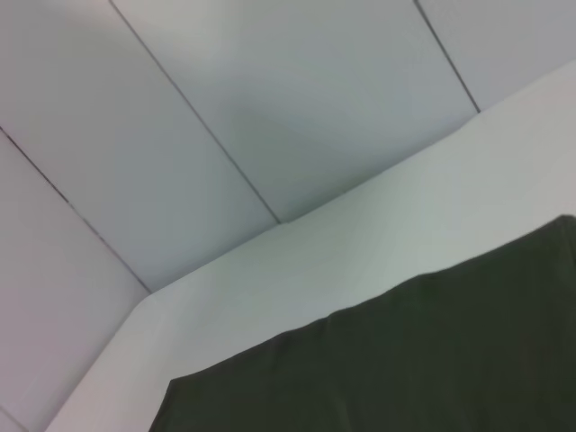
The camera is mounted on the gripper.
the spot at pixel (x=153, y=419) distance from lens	69.2 cm
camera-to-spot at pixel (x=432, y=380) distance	43.4 cm
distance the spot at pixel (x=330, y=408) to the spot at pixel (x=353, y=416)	3.2 cm
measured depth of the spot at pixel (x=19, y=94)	102.1 cm
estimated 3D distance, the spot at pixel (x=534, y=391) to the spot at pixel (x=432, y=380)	8.5 cm
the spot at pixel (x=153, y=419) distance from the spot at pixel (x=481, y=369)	44.5 cm
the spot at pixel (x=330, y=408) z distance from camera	48.6 cm
